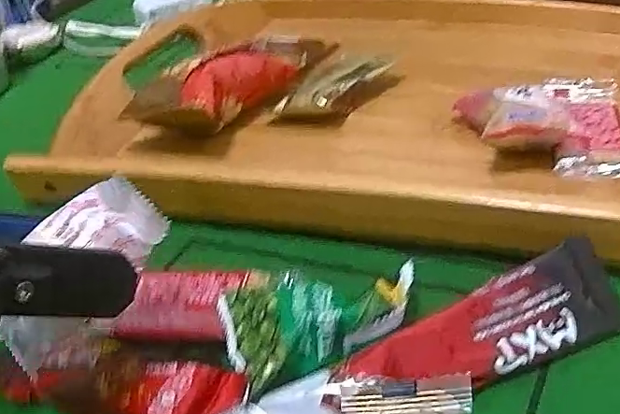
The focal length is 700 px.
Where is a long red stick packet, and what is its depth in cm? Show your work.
Pixel: (554, 306)
Endpoints: (458, 301), (499, 378)
Size in the image = sqrt((499 - 458)^2 + (378 - 301)^2) = 87 px
True size ≈ 2.8 cm
Depth = focal length * true size / size in the image = 700 * 2.8 / 87 = 22.5 cm
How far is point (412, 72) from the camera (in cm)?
39.2
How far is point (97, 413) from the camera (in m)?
0.208
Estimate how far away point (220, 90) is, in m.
0.326
